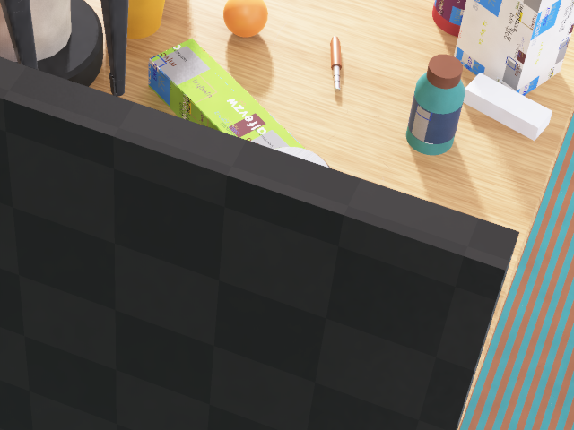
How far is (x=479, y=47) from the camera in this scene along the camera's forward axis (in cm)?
142.4

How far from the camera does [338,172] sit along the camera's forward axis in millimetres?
580

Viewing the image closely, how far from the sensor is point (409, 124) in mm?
1373

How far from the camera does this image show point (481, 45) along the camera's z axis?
1420 mm

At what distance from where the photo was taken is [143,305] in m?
0.658

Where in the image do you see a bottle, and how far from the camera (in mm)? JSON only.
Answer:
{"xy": [436, 107], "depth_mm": 1331}

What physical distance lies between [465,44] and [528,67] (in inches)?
2.72

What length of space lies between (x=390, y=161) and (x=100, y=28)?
0.296m

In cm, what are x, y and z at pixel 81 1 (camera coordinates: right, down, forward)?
(-19.3, -20.0, 142.0)

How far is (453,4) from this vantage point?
145.5 cm

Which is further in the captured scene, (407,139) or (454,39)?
(454,39)

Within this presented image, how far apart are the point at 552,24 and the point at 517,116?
0.089 m

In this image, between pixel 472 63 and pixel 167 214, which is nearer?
pixel 167 214

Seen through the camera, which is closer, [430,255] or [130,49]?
[430,255]

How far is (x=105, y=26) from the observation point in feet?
3.382

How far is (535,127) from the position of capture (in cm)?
138.8

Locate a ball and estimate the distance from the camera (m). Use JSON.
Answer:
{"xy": [245, 16], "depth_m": 1.426}

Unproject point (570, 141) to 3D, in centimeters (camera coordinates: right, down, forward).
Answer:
(49.8, -13.0, 266.4)

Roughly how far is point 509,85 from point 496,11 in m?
0.077
